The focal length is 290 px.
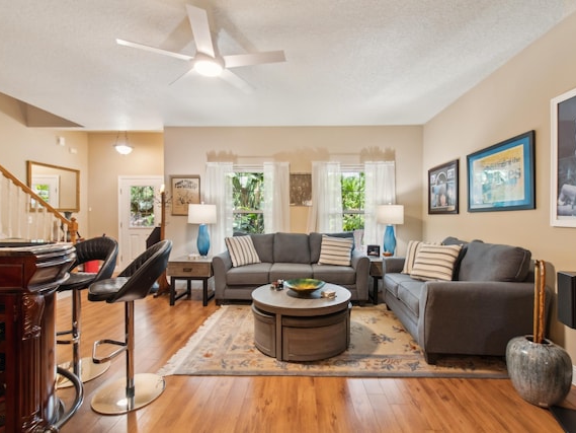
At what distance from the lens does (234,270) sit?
12.3 feet

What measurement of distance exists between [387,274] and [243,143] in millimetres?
2986

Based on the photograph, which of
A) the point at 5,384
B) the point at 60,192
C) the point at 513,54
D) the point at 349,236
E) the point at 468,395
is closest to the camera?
the point at 5,384

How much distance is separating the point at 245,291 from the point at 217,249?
1.22 meters

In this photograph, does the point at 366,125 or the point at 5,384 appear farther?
the point at 366,125

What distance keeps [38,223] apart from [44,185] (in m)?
1.56

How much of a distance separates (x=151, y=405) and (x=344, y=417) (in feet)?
4.01

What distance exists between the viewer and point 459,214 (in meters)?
3.53

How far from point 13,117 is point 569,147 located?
23.4 ft

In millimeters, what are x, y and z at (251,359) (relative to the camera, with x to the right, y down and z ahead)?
(-300, 1188, 2396)

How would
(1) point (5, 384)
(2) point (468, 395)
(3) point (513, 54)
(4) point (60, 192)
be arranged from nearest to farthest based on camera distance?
(1) point (5, 384), (2) point (468, 395), (3) point (513, 54), (4) point (60, 192)

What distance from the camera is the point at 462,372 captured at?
84.4 inches

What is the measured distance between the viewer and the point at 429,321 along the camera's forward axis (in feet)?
7.24

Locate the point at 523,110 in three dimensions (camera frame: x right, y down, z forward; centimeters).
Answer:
(209, -94, 247)

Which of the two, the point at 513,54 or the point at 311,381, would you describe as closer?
the point at 311,381

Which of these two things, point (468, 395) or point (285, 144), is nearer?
point (468, 395)

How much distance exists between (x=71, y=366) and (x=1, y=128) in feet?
14.5

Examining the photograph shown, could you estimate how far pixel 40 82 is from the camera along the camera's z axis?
10.5 ft

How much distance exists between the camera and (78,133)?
5.90 m

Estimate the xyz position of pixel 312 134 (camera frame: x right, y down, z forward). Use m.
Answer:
(0.40, -1.33, 4.65)

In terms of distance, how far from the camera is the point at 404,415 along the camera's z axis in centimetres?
172

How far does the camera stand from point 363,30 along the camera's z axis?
2220mm

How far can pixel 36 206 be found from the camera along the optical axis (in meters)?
4.19
